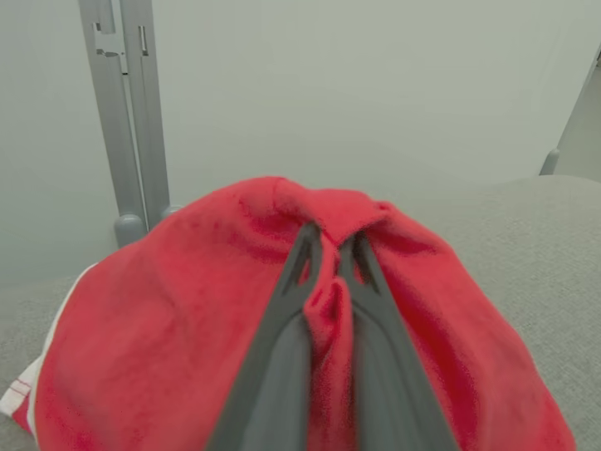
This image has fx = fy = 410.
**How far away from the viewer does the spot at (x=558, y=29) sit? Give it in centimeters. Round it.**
It's roughly 78 cm from the lens.

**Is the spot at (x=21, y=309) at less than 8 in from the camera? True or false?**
False.

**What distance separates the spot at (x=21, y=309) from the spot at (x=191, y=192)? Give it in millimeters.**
Roughly 364 mm in a straight line.

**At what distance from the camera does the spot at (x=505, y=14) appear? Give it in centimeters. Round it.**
About 71 cm from the camera.

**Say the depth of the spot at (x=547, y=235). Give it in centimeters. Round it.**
Roughly 43 cm.

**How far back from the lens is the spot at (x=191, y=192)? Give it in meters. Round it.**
About 0.64 m.

